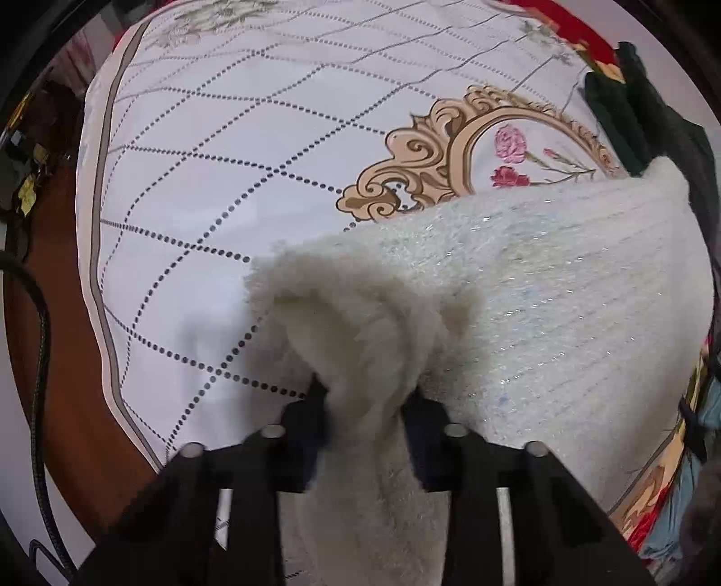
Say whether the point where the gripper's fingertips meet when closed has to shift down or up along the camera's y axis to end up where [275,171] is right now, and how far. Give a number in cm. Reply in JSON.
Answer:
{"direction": "up", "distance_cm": 10.5}

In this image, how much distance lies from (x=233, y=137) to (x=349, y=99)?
7.5 cm

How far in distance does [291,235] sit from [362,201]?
0.040 meters

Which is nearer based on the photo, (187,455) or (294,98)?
(187,455)

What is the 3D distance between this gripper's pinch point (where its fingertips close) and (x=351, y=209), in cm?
8.3

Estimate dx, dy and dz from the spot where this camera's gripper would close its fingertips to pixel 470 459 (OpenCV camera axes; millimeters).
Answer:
(30, 7, -69)

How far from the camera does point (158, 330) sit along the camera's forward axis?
0.116 metres

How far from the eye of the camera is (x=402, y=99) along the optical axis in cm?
14.7

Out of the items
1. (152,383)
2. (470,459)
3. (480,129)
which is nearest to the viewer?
(470,459)

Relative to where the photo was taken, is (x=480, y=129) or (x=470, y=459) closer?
(x=470, y=459)

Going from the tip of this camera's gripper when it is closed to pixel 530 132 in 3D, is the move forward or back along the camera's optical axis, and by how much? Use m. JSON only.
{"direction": "forward", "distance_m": 0.039}

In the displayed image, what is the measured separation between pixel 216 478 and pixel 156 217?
0.135 m

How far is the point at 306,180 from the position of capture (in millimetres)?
130

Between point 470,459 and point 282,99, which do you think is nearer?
point 470,459

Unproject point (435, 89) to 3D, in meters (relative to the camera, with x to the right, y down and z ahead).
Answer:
(0.057, -0.164, 0.156)

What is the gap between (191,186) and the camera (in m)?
0.119

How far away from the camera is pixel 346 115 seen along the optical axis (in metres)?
0.137

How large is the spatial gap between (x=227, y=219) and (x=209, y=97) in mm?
104

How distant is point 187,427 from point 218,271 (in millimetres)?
85

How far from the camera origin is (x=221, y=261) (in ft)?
0.391

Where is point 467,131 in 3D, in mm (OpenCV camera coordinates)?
(75, -122, 155)

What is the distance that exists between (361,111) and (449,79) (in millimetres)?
103

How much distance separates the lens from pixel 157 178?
4.67 inches

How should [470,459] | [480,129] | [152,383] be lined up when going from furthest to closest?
1. [480,129]
2. [152,383]
3. [470,459]

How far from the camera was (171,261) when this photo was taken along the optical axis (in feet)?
0.384

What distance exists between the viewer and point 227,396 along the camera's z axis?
0.118m

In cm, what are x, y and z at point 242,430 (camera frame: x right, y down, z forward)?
(-5.8, 6.2, 11.7)
